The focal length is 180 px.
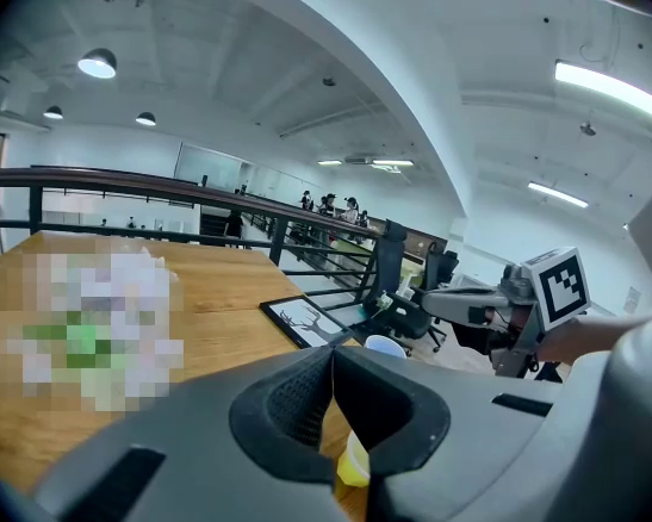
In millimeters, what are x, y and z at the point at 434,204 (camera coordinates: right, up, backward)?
(3082, 1624, -4542)

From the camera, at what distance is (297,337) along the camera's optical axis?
362mm

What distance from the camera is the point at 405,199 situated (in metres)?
5.047

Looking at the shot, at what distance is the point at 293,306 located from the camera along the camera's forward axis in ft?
1.567

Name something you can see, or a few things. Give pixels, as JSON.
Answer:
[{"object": "yellow cup", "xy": [353, 464]}]

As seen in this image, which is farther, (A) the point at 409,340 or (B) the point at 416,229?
(B) the point at 416,229

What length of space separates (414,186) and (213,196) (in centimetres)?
552.5

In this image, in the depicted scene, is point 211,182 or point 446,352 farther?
point 211,182

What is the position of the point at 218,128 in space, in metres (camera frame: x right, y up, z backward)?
(-2.998, 3.696, -3.930)

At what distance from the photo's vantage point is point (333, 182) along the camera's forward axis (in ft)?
19.427

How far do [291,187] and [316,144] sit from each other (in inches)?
68.26

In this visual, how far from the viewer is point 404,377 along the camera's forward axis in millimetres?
64

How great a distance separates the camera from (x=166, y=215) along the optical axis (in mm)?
3647

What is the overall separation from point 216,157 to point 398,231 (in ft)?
18.628

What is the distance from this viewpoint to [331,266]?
3.019 metres

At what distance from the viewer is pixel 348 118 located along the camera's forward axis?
359.2cm

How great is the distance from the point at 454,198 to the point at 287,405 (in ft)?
13.666

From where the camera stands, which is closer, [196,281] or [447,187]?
[196,281]
